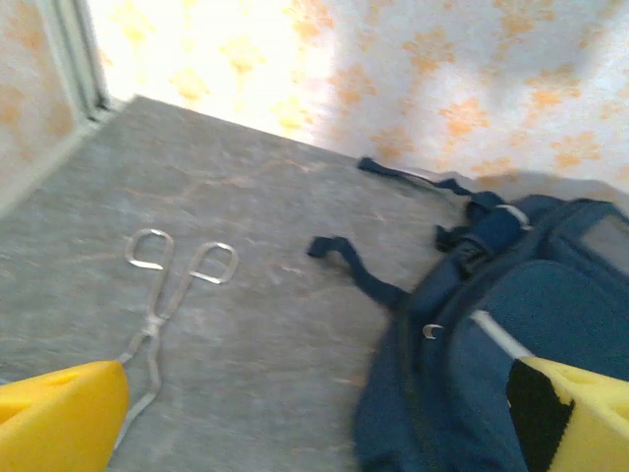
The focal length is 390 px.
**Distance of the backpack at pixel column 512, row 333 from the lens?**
28.8 centimetres

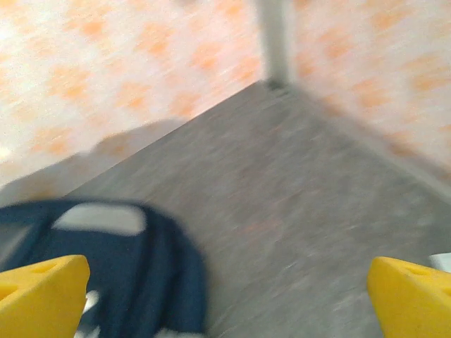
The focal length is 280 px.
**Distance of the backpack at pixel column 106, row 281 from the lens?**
27.9 centimetres

